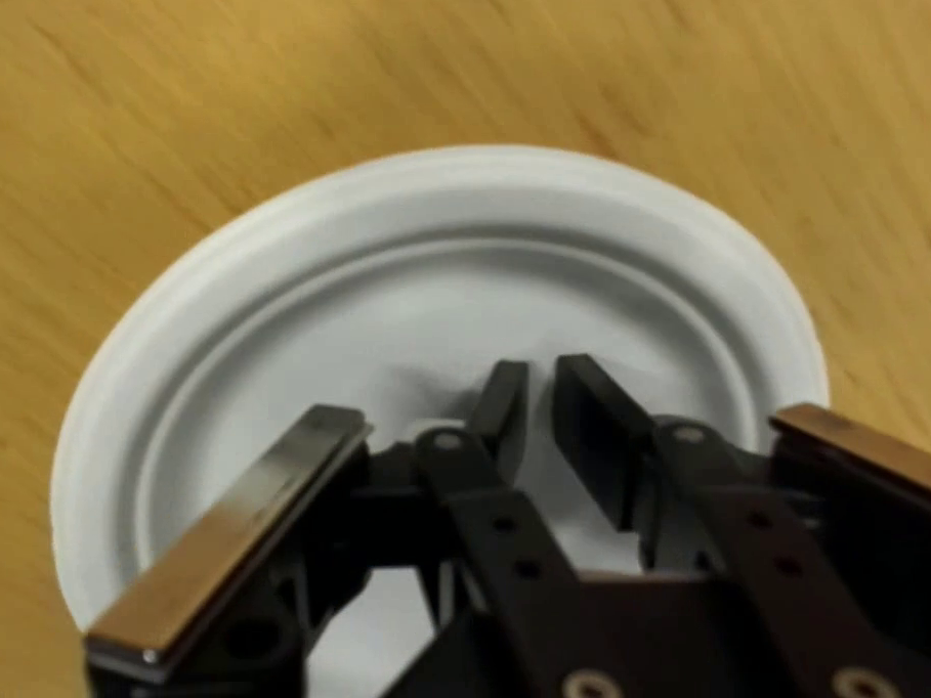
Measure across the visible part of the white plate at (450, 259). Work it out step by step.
Real size ≈ 15.3 cm
Edges: (68, 408), (813, 330)
Size in pixels = √((813 − 68)² + (408 − 330)²) = 749 px
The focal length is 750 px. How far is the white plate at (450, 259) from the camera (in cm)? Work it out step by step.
Distance from the camera = focal length × real size / size in pixels = 750 × 15.3 / 749 = 15.3 cm
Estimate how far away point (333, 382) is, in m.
0.159
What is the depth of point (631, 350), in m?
0.162
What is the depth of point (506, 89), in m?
0.139
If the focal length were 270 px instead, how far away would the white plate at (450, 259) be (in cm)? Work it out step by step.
Distance from the camera = focal length × real size / size in pixels = 270 × 15.3 / 749 = 5.5 cm
